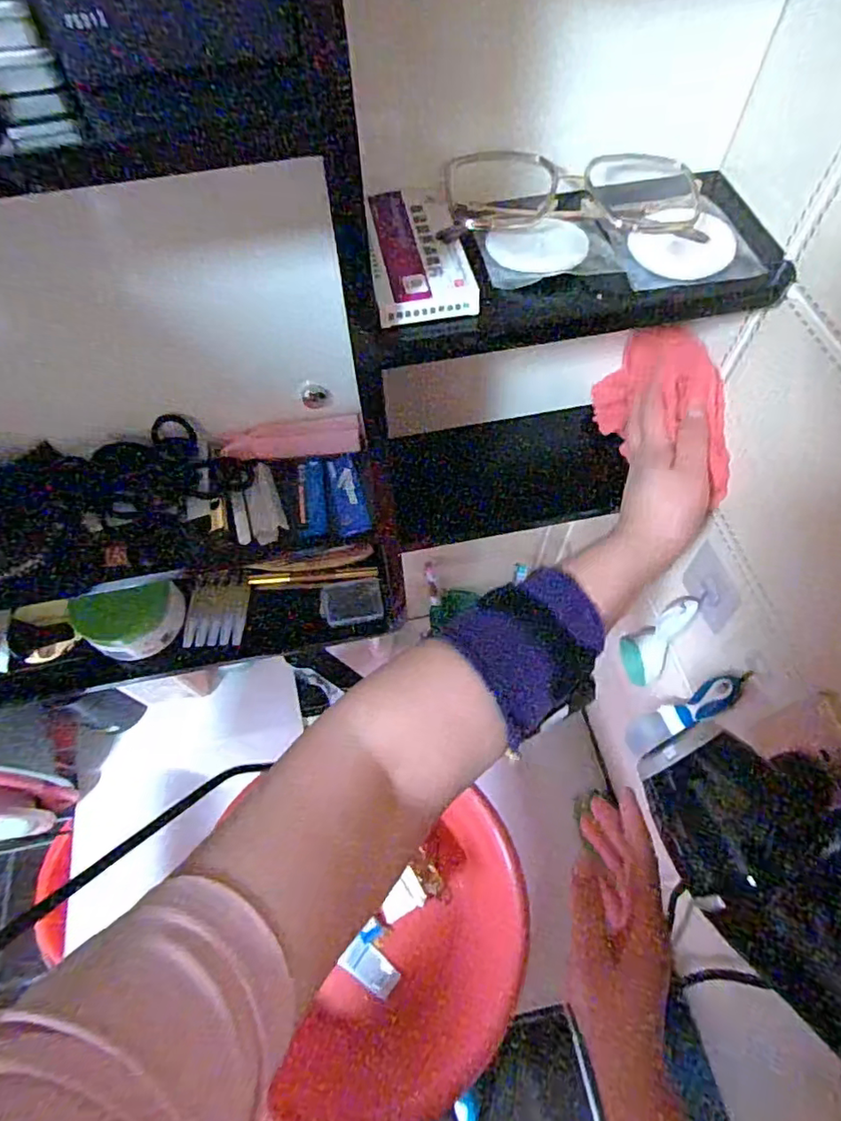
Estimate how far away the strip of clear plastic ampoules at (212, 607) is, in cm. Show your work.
Edges: (216, 575), (216, 647)
Actual span ≈ 7.3 cm
Span in the image = 647 − 575 = 72 px
Focal length ≈ 590 px
Depth = focal length × actual span ÷ span in the image = 590 × 7.3 ÷ 72 = 59.8 cm
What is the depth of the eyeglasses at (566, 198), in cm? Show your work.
Edges: (443, 195), (700, 195)
Actual span ≈ 14.2 cm
Span in the image = 700 − 443 = 257 px
Depth = focal length × actual span ÷ span in the image = 590 × 14.2 ÷ 257 = 32.6 cm
